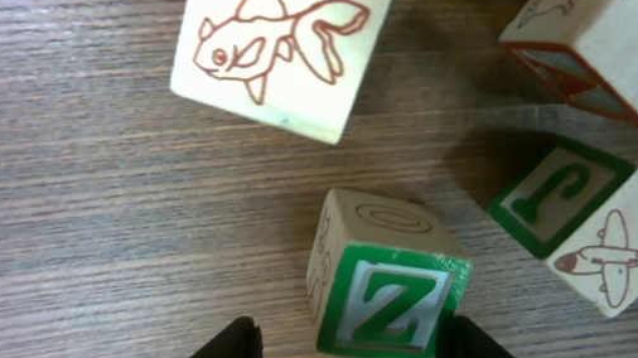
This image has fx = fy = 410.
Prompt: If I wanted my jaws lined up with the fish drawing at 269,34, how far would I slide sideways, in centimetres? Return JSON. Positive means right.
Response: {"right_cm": -1.3}

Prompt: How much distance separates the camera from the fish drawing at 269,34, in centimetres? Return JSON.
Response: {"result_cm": 6.6}

